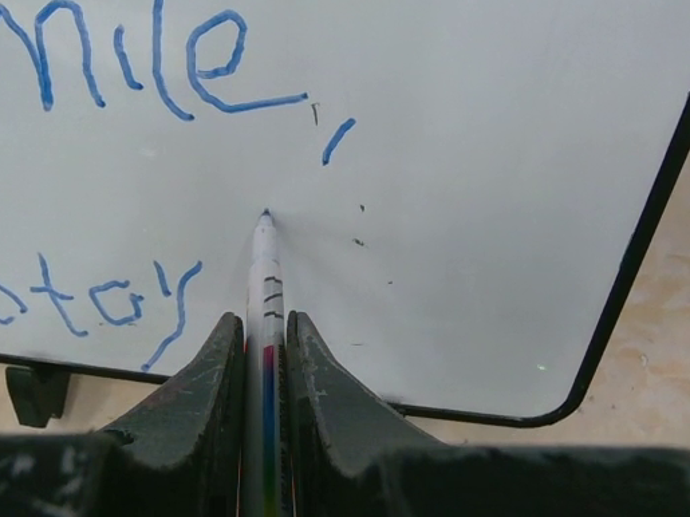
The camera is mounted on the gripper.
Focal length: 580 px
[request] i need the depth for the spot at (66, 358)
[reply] ~25.3cm.
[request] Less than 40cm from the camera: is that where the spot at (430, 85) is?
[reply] Yes.
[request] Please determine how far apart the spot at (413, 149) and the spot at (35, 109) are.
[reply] ~12.8cm.
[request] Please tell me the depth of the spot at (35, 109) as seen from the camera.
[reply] ~18.7cm.
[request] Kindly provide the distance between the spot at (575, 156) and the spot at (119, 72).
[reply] ~14.6cm.
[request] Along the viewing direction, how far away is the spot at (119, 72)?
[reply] ~17.8cm.
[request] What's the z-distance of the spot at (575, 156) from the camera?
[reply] ~18.5cm.
